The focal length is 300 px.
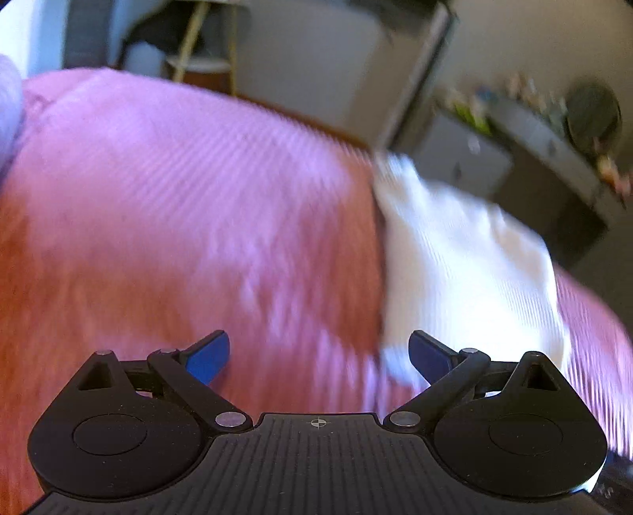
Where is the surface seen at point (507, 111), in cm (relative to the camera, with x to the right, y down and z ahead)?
(87.0, -69.9, 102.2)

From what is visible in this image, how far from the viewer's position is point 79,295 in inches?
5.54

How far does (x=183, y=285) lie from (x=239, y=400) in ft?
0.27

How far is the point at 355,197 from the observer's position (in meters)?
0.30

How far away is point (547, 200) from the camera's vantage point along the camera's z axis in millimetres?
1406

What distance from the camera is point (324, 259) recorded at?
222 mm

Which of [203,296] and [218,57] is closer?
[203,296]

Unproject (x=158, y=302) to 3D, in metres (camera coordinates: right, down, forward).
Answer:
(-0.099, 0.025, 0.161)

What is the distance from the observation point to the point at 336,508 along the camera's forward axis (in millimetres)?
38

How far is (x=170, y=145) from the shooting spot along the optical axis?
10.54 inches

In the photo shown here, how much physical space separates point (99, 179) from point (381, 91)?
1594mm

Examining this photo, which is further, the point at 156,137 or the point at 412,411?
the point at 156,137

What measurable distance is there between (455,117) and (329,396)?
1.28 metres

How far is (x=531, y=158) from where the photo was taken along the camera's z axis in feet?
4.29

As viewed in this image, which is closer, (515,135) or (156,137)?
(156,137)

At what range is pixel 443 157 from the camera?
1.16m

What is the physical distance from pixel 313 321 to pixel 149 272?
0.371 feet

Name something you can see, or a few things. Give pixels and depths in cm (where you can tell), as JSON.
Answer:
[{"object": "pink ribbed bedspread", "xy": [178, 197], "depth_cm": 22.3}, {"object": "folded white ribbed garment", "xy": [467, 261]}]
